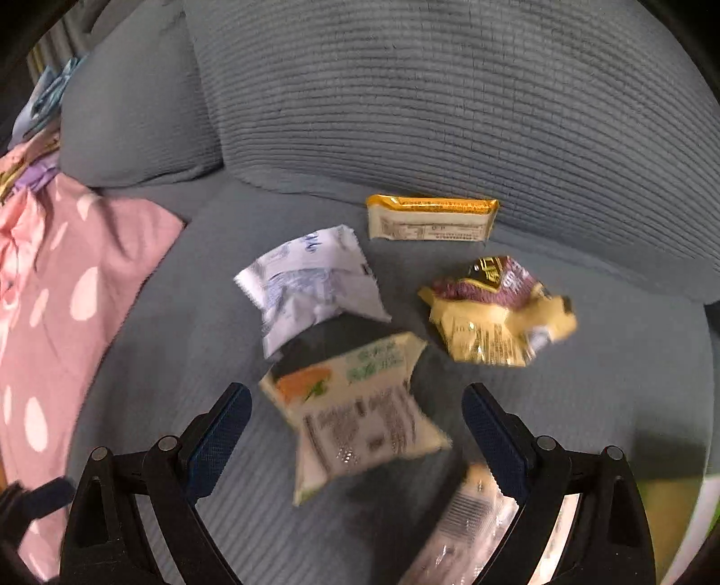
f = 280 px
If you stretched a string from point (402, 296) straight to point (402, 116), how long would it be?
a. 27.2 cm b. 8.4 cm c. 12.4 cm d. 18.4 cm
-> c
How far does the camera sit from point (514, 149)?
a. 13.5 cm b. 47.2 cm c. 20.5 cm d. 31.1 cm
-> a
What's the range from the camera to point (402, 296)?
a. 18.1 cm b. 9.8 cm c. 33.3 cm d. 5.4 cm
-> a
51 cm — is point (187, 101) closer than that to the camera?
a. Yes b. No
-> a
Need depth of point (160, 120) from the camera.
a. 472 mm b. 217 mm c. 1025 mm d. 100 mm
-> b
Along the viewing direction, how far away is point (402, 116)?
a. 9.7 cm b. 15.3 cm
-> b
